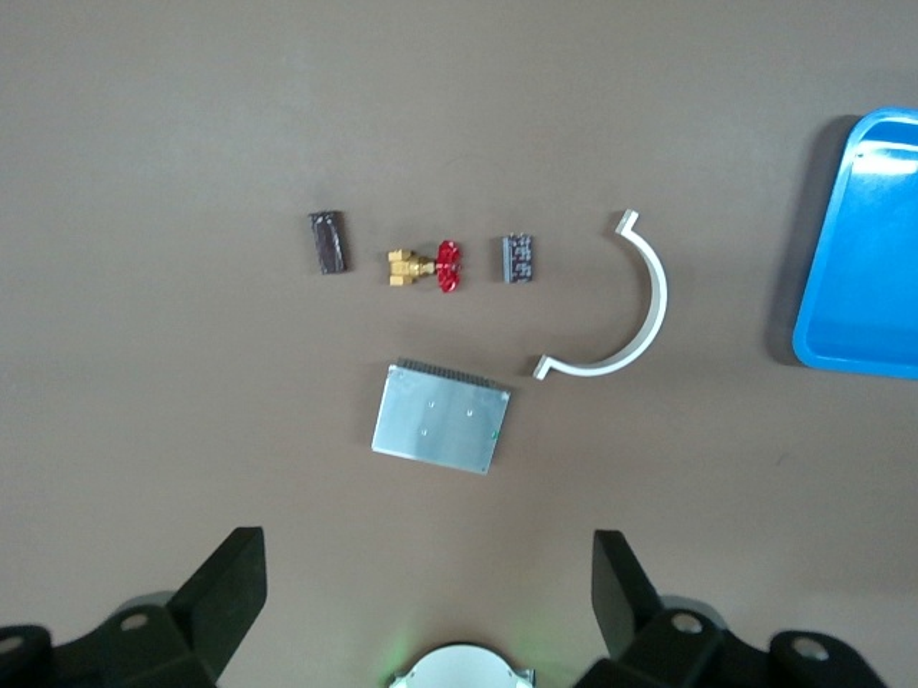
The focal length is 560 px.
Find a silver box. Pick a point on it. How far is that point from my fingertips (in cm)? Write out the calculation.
Where the fingertips would meet: pixel (428, 560), depth ≈ 16.4 cm
Silver box: pixel (441, 416), depth ≈ 59.3 cm
Forward = object depth - fingertip depth = 59.3 - 16.4 = 42.9 cm
Right of the fingertips ≈ -1.4 cm
Down from the fingertips ≈ 0.8 cm
Total distance = √(forward² + right² + down²) = √(42.9² + (-1.4)² + 0.8²) = 42.9 cm
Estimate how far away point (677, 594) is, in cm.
70.1
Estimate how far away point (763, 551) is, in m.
0.69
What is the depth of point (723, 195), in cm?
57.7
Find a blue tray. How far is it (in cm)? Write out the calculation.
Pixel: (858, 308)
Edge pixels: (855, 126), (855, 371)
Apparent span = 371 - 126 = 245 px
Actual span ≈ 25.3 cm
Depth = focal length × actual span / apparent span = 560 × 25.3 / 245 = 57.8 cm
